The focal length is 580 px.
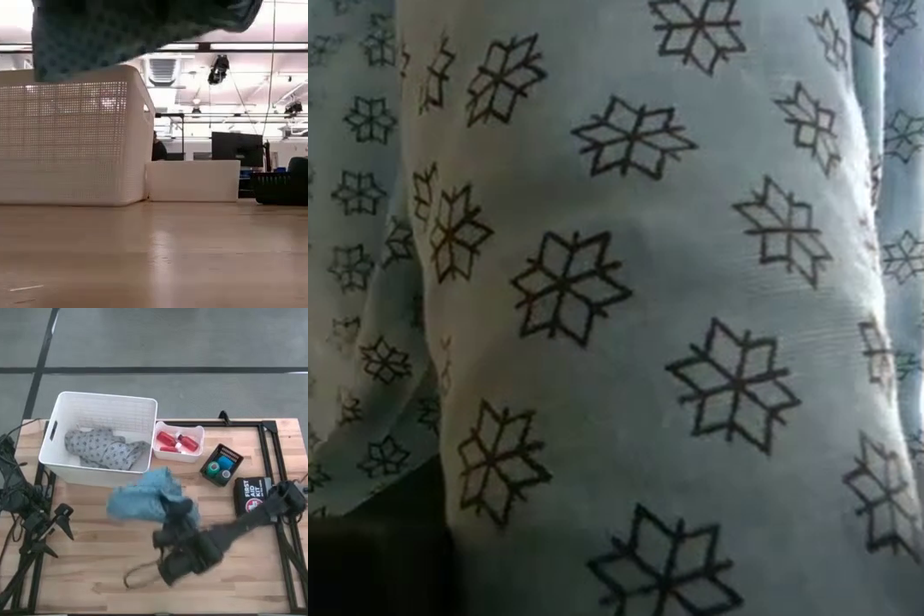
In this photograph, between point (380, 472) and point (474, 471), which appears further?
point (380, 472)

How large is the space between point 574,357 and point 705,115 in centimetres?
3.0

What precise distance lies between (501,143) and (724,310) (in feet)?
0.105

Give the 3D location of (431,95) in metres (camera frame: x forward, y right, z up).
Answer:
(0.076, -0.024, 0.028)

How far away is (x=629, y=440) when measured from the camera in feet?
0.186

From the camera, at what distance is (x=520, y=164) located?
6.6 centimetres

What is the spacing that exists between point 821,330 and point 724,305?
1.1 centimetres

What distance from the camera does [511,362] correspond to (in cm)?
6.2

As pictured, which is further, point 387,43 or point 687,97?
point 387,43

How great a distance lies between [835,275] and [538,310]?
0.106 feet

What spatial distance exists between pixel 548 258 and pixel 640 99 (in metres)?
0.020

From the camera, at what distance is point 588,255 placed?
0.061m

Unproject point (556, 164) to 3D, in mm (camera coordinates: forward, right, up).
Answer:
(64, -7, 16)

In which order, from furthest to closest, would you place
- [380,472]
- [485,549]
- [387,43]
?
[387,43], [380,472], [485,549]

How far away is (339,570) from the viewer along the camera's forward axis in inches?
1.37

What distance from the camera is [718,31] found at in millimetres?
67

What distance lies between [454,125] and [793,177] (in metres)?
0.041

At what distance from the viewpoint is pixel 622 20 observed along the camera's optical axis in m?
0.066

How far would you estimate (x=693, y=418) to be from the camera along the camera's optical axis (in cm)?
5.8

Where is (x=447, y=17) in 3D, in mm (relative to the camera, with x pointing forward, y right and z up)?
(74, -22, 38)

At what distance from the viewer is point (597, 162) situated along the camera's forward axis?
63 millimetres

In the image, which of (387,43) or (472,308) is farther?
(387,43)

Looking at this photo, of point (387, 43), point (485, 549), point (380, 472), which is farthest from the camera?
point (387, 43)
